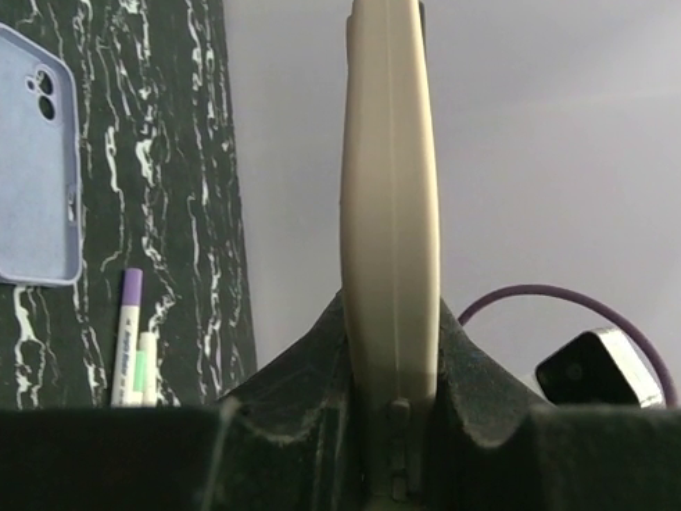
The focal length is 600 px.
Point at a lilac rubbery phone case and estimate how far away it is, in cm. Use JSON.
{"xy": [31, 104], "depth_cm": 37.2}
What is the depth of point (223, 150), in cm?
71.6
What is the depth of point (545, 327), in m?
0.75
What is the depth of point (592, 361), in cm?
26.8
